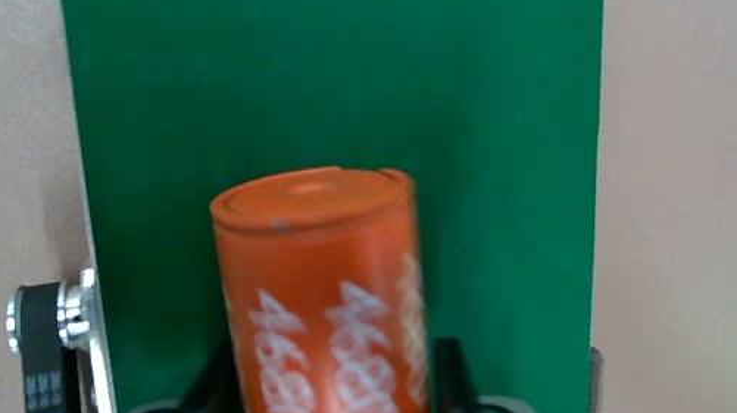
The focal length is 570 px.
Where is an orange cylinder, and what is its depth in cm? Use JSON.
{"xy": [318, 243], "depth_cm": 10.9}
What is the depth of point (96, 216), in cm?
13.4
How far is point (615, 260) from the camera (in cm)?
28.5
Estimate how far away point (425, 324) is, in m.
0.169
